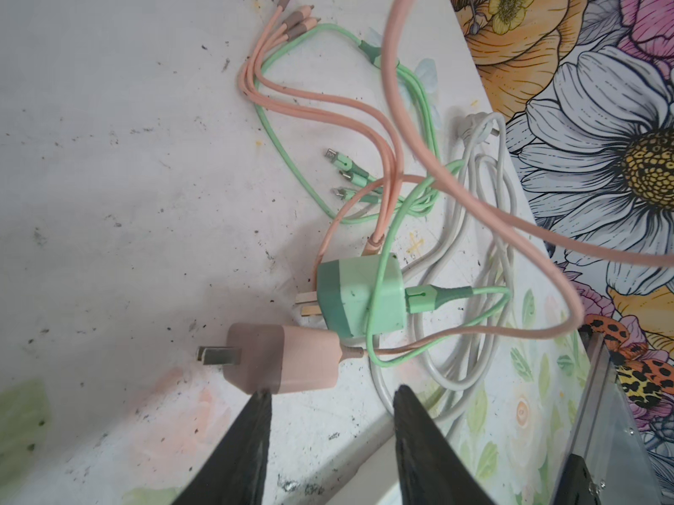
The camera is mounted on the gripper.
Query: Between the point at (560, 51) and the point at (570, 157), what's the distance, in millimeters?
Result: 133 mm.
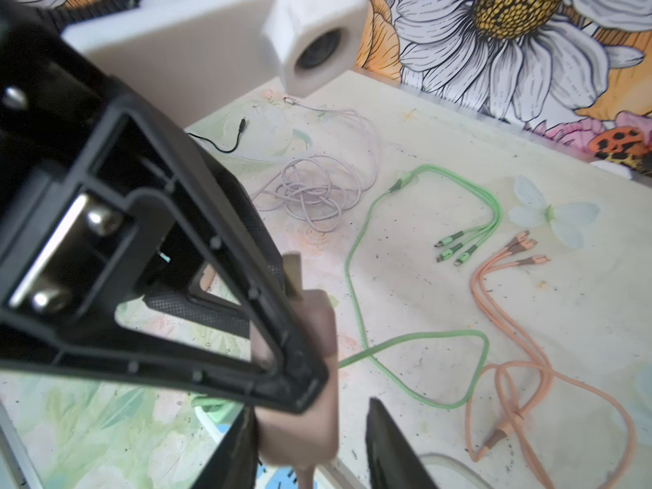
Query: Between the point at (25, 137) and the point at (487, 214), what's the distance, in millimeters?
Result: 433 mm.
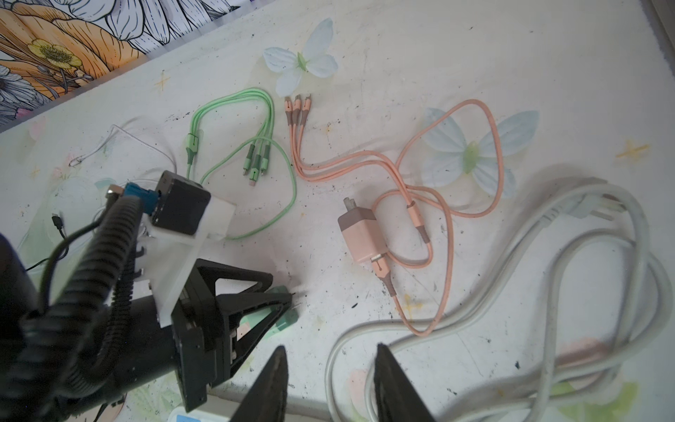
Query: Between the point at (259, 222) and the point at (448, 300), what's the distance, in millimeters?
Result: 227 mm.
